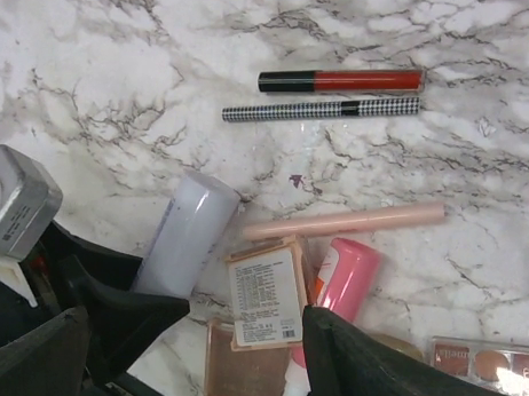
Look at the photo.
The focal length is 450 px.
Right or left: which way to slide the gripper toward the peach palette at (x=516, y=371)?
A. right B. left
A
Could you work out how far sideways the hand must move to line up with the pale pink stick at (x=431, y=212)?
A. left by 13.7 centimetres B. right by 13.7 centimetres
B
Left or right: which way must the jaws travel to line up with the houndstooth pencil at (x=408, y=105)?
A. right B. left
A
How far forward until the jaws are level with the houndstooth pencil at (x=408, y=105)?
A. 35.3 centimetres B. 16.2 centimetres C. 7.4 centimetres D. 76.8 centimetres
B
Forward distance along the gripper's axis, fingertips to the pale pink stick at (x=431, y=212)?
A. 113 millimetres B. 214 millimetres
A
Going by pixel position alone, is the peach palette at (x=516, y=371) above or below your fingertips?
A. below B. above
A
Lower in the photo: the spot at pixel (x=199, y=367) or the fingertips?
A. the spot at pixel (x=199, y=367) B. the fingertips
A
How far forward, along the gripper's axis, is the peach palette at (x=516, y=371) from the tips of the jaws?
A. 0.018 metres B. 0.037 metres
B
